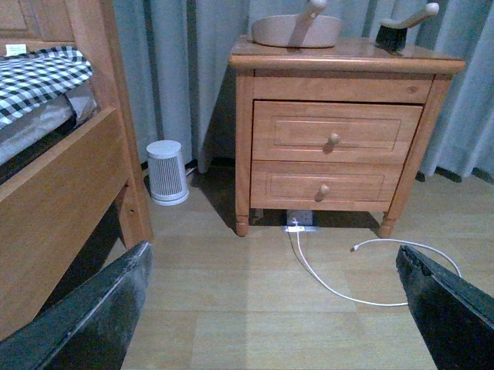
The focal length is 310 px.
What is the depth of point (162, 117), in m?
1.041
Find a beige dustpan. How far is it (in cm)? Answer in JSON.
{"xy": [296, 29], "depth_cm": 66.9}
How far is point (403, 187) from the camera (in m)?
0.782
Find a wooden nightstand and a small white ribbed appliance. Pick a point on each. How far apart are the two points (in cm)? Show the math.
Wooden nightstand: at (338, 134), depth ≈ 71.6 cm
Small white ribbed appliance: at (167, 171), depth ≈ 96.0 cm
Difference across the image ≈ 46.7 cm
Depth difference = 96.0 - 71.6 = 24.4 cm
Distance = √(difference across the image² + depth difference²) = √(46.7² + 24.4²) = 52.7 cm
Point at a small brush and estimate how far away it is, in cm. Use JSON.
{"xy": [401, 28], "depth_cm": 69.3}
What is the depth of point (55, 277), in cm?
44.2
